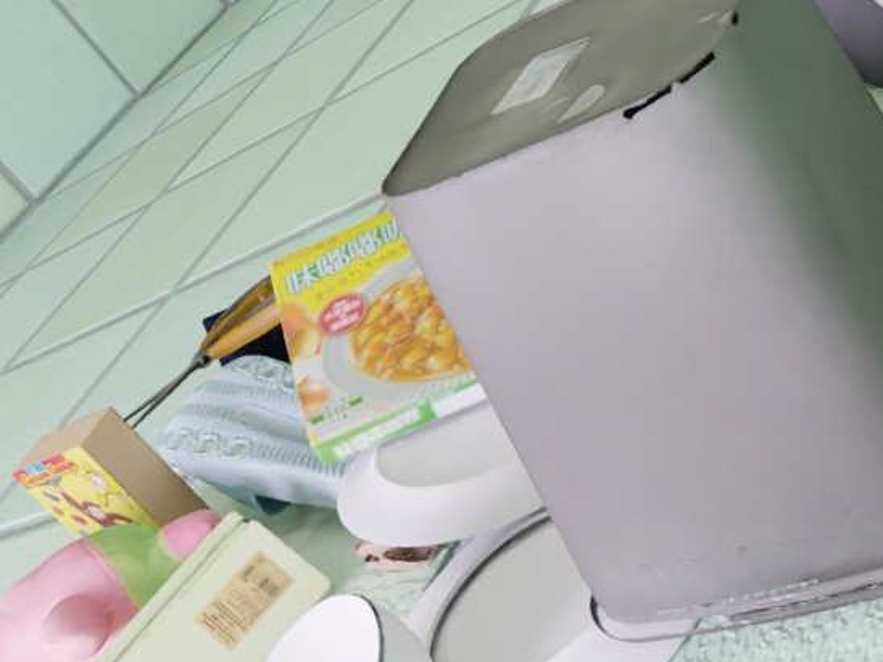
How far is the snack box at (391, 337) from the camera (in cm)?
90.8
